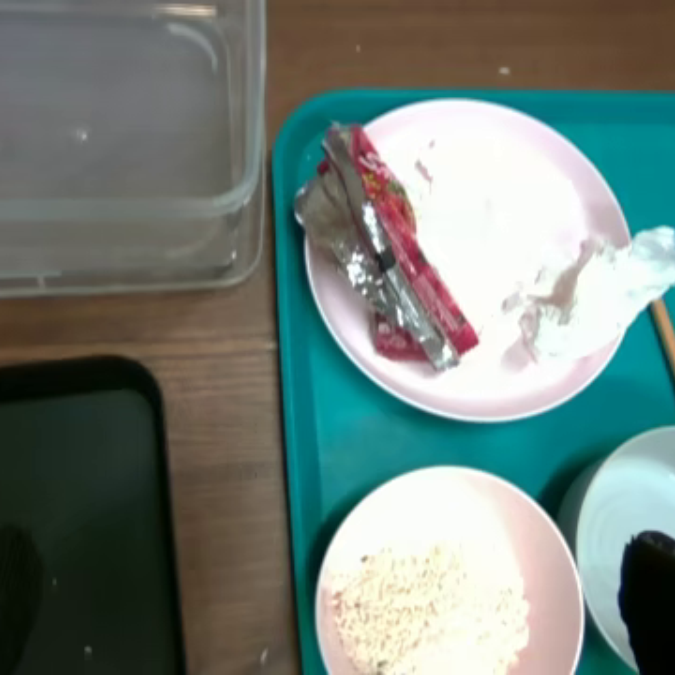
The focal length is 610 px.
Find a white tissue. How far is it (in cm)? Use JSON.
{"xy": [587, 297], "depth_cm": 31.1}
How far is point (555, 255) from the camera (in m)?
0.353
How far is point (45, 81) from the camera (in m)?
0.342
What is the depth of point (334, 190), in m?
0.298
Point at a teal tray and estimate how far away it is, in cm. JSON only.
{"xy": [662, 143], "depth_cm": 38.8}
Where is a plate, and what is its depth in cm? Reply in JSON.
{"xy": [525, 203], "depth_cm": 35.7}
